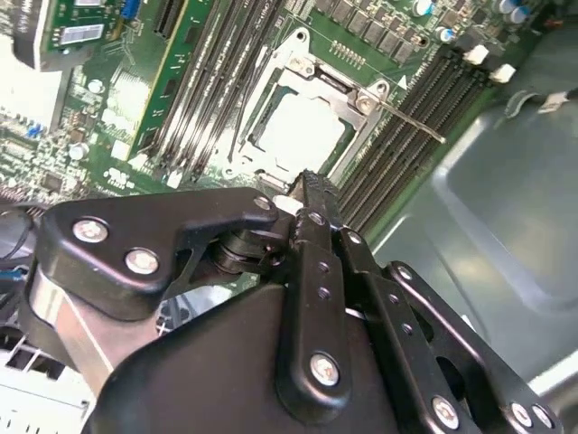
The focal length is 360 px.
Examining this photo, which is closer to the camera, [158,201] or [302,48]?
[158,201]

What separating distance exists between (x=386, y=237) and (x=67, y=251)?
0.23 metres

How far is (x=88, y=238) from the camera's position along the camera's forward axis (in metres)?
0.07

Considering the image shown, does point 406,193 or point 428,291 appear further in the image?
point 406,193

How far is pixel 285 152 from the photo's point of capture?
0.23m

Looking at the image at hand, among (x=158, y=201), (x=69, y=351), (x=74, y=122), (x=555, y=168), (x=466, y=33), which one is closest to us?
(x=69, y=351)

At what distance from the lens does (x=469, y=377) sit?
9.2 centimetres

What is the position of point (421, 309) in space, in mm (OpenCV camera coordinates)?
(40, 28, 107)

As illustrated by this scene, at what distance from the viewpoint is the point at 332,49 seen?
0.665 ft

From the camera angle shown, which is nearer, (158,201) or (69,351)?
(69,351)

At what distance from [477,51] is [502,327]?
140 millimetres

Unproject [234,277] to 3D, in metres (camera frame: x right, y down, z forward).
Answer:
(-0.016, 0.019, 0.109)

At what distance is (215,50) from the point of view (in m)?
0.20

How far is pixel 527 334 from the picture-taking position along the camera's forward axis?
0.446ft

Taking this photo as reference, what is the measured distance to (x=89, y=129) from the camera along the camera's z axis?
0.23 m

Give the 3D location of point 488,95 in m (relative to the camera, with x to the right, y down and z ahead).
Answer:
(0.121, -0.072, 0.215)

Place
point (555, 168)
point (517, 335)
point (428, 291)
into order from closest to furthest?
1. point (428, 291)
2. point (517, 335)
3. point (555, 168)

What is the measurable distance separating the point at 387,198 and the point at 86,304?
8.44 inches

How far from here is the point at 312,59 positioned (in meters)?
0.20

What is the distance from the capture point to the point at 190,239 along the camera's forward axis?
0.09 m

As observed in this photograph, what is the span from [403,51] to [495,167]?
0.08 metres

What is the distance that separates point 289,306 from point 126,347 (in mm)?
32
